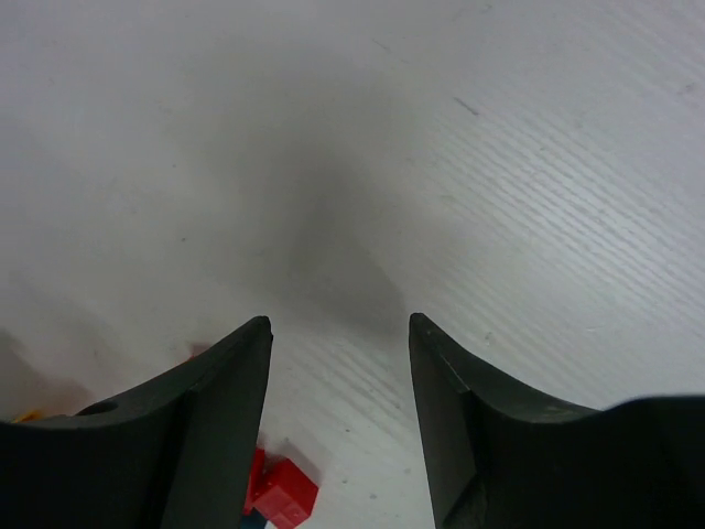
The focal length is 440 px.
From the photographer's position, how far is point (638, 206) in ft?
0.468

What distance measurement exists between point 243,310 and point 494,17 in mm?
134

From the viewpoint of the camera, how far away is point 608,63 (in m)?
0.134

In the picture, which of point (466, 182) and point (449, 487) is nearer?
point (449, 487)

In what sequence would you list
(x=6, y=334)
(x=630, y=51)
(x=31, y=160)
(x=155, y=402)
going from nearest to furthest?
(x=155, y=402) → (x=630, y=51) → (x=31, y=160) → (x=6, y=334)

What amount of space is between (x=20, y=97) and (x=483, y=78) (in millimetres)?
169

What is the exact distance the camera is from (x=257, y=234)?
162 millimetres

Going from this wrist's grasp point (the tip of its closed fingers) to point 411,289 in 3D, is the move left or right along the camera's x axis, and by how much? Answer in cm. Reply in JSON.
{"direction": "right", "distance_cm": 2.6}

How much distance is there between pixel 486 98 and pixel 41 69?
0.526 ft

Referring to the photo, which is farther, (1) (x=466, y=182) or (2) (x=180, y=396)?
(1) (x=466, y=182)

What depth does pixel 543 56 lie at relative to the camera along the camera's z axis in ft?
0.447

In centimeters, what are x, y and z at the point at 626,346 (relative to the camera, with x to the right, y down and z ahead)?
(9.7, 2.8, 15.4)

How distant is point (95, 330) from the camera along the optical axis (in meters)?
0.181

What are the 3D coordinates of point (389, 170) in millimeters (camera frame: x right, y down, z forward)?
(12, -34, 150)

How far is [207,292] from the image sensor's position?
0.170 meters

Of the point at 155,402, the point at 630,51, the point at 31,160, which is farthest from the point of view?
the point at 31,160

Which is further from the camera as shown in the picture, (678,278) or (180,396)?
(678,278)

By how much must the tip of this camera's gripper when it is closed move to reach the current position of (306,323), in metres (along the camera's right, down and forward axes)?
(-0.013, 0.002, 0.019)

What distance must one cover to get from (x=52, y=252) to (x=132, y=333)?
0.150 ft

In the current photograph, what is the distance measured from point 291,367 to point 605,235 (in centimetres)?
12.4

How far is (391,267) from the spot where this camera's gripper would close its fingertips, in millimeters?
28

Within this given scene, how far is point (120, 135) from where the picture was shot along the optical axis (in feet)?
0.526

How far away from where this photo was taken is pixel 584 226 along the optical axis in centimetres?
14.6

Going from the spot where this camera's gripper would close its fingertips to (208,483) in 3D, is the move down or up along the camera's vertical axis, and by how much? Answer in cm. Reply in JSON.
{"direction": "down", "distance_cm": 2.2}

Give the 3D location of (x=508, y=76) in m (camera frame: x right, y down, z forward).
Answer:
(0.049, -0.061, 0.139)

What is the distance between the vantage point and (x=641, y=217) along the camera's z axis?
0.143m

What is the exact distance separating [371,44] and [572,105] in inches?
2.66
